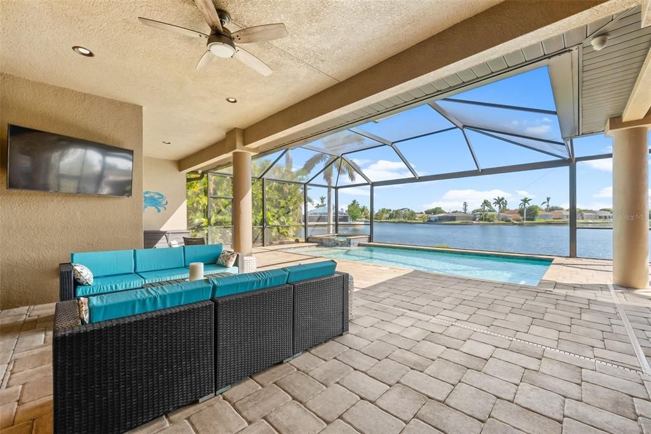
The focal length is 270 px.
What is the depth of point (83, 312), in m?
1.461
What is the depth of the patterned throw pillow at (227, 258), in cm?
424.6
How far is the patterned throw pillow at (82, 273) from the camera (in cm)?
304.5
